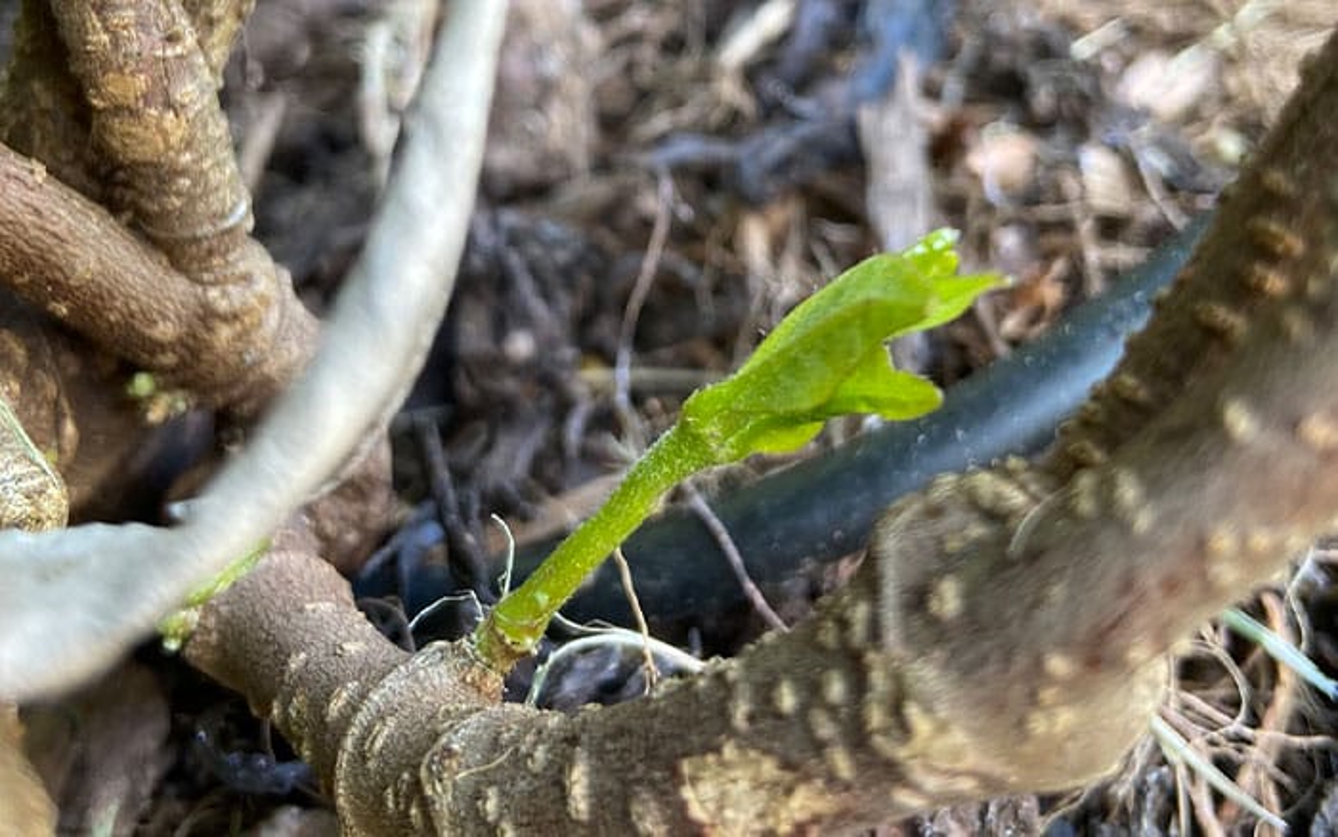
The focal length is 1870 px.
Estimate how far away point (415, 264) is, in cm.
16.8
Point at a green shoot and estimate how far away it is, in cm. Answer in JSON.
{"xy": [761, 413], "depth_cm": 20.0}
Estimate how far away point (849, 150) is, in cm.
37.3
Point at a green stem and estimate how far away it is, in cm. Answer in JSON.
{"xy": [589, 547], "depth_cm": 21.4}
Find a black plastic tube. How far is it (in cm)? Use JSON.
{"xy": [864, 471], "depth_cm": 28.2}
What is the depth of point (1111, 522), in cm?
16.8
